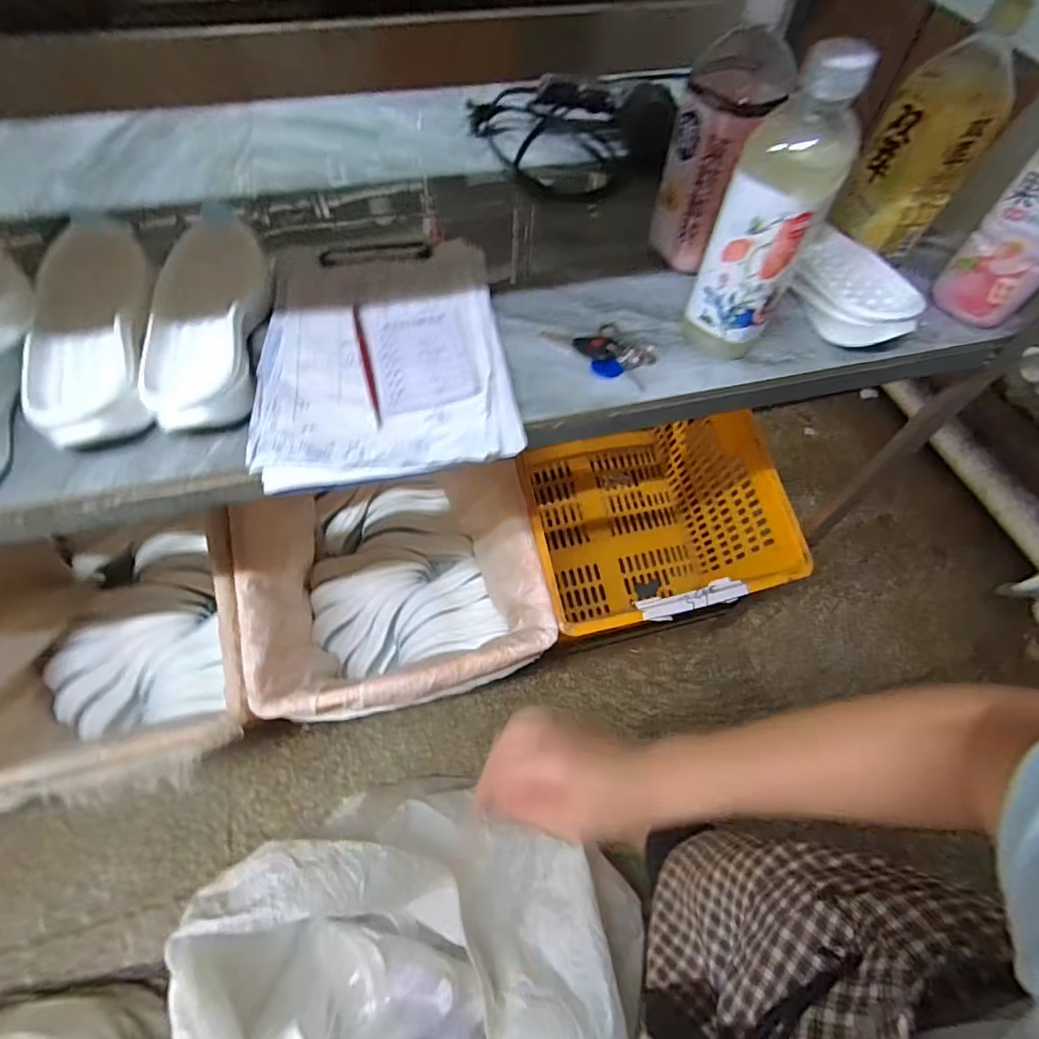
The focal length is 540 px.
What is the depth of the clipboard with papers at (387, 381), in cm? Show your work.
Edges: (246, 442), (527, 442)
Real span ~ 26.4 cm
Span in pixels = 527 - 246 = 281 px
Distance = focal length * real span / span in pixels = 540 * 26.4 / 281 = 50.7 cm
